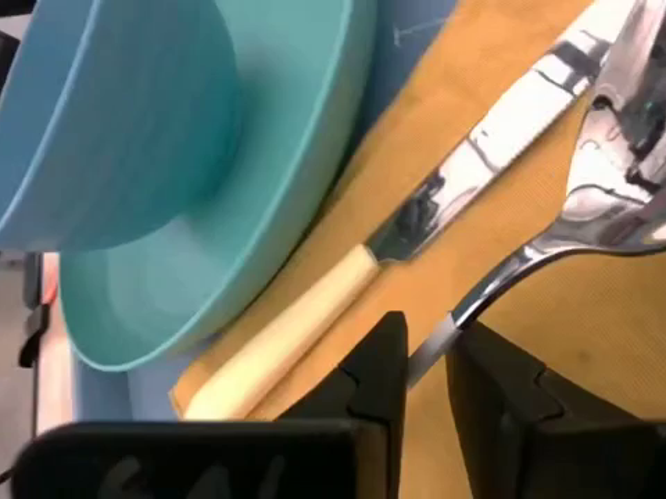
- How far are the tips of the gripper jaws from the knife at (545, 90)?
(A) 12.0 cm
(B) 2.1 cm
(C) 6.7 cm
(D) 3.8 cm
- C
- Tell me whether the yellow napkin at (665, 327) is left or right of the end effector.
(A) right
(B) left
- A
